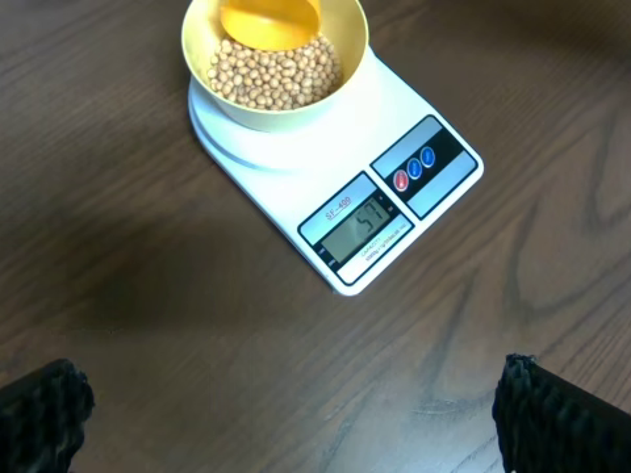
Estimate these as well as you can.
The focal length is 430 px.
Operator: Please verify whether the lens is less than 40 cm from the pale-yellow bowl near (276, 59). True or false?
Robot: True
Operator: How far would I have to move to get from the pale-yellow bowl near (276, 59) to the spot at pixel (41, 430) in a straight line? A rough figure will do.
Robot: They're about 28 cm apart.
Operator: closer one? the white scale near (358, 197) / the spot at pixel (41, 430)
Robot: Pretty sure it's the spot at pixel (41, 430).
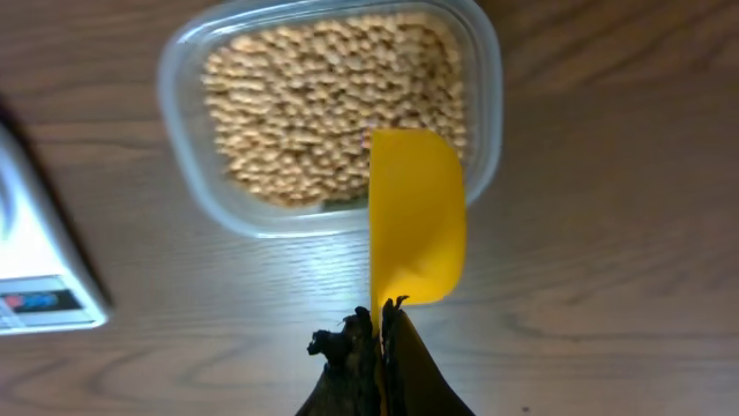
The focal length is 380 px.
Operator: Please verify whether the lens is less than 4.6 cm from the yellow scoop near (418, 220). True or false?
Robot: False
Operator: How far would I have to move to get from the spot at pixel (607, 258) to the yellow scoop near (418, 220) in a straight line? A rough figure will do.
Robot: They're about 26 cm apart.
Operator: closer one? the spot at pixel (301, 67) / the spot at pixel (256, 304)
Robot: Pretty sure it's the spot at pixel (301, 67).
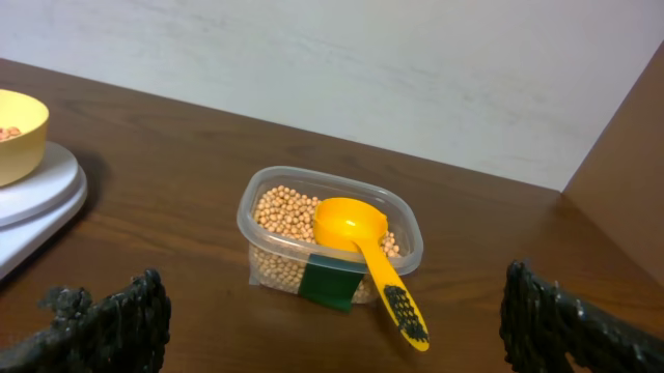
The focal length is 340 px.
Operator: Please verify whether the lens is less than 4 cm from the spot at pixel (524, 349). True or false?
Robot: False
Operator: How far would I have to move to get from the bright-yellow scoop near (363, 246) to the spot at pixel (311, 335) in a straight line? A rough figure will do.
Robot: They're about 8 cm apart.
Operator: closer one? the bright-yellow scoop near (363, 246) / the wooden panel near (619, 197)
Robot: Pretty sure it's the bright-yellow scoop.
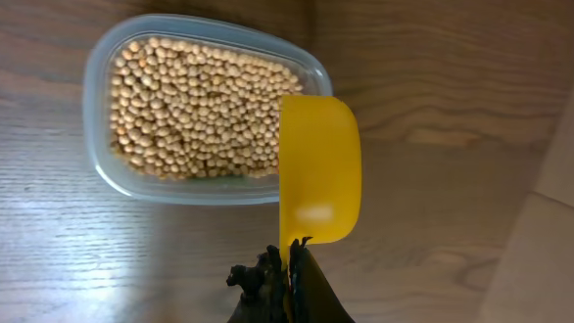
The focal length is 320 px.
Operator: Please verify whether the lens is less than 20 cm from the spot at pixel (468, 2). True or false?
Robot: False
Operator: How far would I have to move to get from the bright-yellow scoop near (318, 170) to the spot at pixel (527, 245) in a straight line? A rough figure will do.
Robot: They're about 63 cm apart.
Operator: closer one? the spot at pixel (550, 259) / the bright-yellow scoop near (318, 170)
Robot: Pretty sure it's the bright-yellow scoop near (318, 170).
